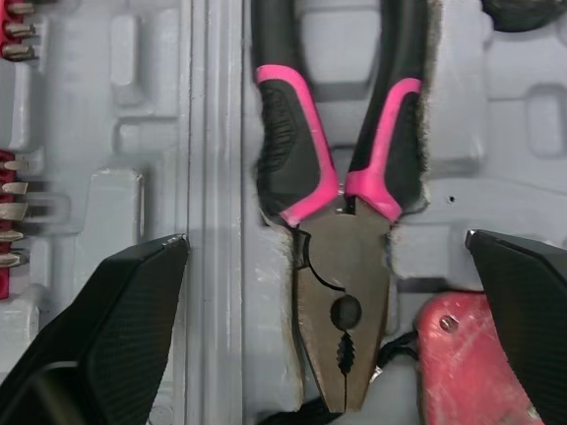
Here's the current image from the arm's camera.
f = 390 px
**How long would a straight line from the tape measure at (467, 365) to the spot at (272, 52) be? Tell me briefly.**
Around 10.2 cm.

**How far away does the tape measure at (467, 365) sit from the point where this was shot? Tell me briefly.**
Depth: 10.1 cm.

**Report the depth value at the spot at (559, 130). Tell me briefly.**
Its depth is about 11.2 cm.

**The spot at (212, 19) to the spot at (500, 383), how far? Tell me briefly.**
~13.5 cm

